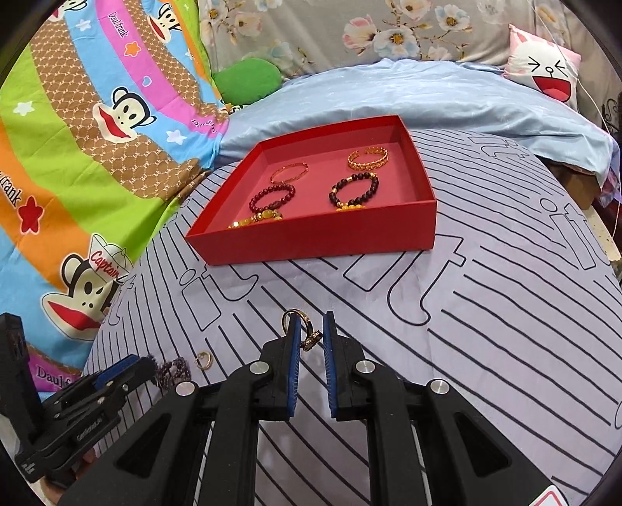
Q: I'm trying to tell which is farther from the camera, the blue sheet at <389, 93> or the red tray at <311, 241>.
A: blue sheet
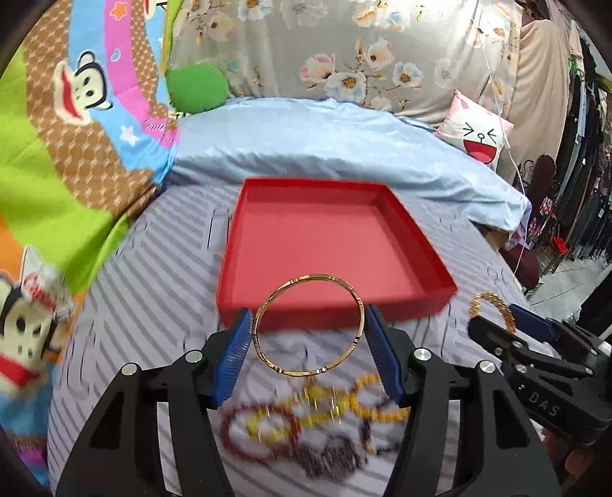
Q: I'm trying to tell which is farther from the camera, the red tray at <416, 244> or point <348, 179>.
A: point <348, 179>
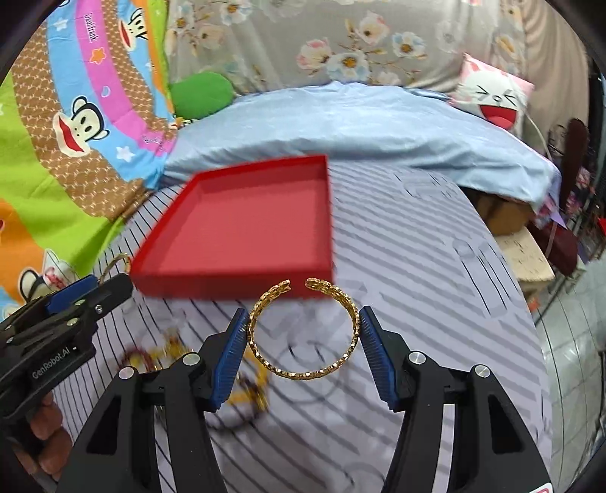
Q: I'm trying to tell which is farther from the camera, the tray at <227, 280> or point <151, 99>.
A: point <151, 99>
